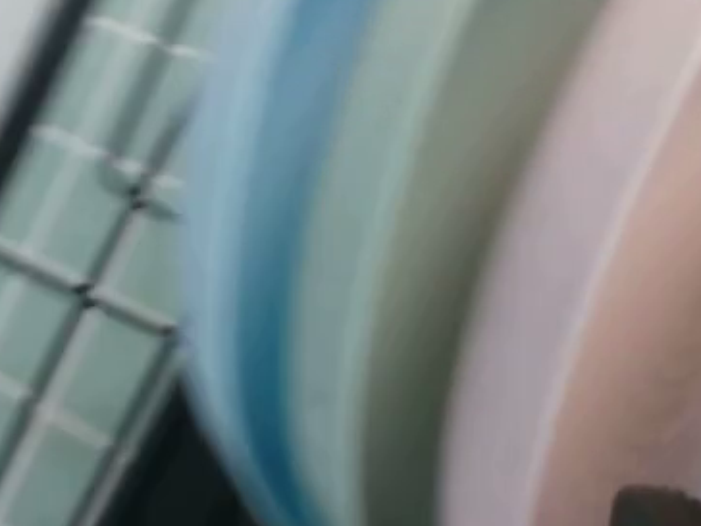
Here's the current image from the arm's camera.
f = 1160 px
- 3D distance between the point at column 112, row 178 and the point at column 336, row 72: 11.9 in.
- the point at column 112, row 178 range from camera: 17.8 in.
- depth reading for the point at column 77, row 326: 17.4 in.
- the point at column 266, row 236 ↔ the point at column 18, row 54 distance: 13.9 in.
